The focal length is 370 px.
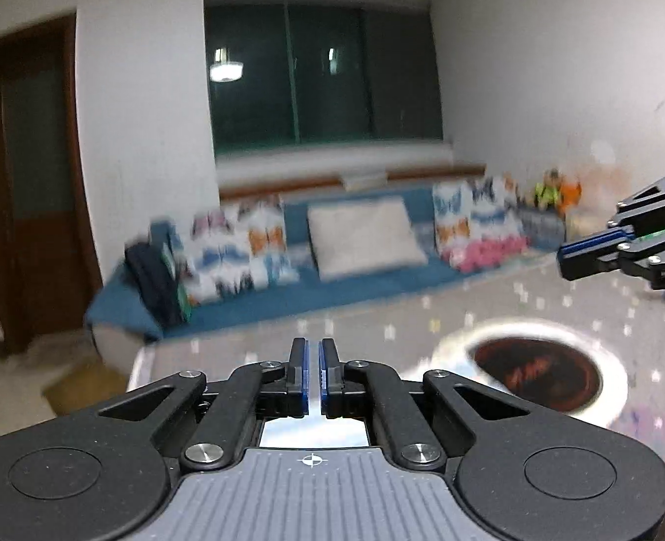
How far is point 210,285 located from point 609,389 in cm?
158.8

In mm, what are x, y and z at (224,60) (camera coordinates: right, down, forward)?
(-787, -1559, 2354)

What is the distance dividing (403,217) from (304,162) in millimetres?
970

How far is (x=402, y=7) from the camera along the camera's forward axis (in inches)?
107.51

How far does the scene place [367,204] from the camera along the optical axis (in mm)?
2091

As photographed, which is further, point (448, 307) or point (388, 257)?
point (388, 257)

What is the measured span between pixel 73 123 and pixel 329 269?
1.666 m

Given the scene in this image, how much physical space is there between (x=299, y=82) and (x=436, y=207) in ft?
4.748

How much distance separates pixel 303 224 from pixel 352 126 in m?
1.312

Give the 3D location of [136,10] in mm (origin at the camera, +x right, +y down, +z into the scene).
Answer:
(-1120, -1505, 1520)

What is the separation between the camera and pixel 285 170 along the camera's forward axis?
262.6 centimetres

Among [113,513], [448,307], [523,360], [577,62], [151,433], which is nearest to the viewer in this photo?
[113,513]

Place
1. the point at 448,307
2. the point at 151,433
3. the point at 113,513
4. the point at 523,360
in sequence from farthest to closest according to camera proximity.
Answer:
the point at 448,307 > the point at 523,360 > the point at 151,433 > the point at 113,513

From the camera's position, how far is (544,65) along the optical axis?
191.2cm

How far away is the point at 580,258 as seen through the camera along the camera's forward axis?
0.196m

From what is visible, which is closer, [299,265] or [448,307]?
[448,307]

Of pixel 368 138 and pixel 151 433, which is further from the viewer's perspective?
pixel 368 138

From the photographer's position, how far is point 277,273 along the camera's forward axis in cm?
181.2

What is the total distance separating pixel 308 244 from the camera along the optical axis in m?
2.025

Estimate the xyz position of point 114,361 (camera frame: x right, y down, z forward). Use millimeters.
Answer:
(-801, 344, 1166)

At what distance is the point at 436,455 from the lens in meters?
0.061

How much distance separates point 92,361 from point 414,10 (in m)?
3.613

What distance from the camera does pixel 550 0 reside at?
1.631 m
